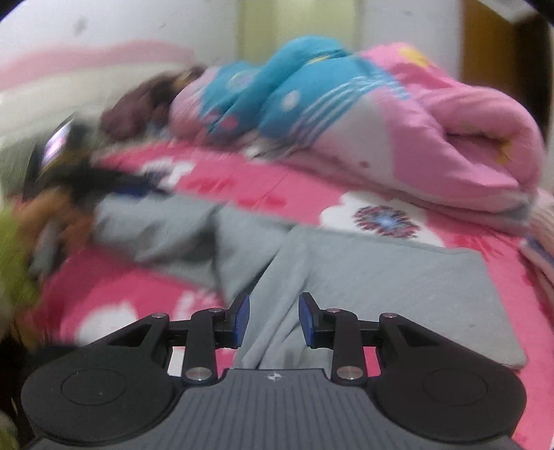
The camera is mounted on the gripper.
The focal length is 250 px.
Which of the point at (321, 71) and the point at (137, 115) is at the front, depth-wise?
The point at (321, 71).
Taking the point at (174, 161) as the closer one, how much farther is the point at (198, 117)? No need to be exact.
~14 cm.
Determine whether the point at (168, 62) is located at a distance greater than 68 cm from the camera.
Yep.
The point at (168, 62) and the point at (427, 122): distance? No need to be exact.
~155 cm.
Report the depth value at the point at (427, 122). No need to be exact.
~40 cm.
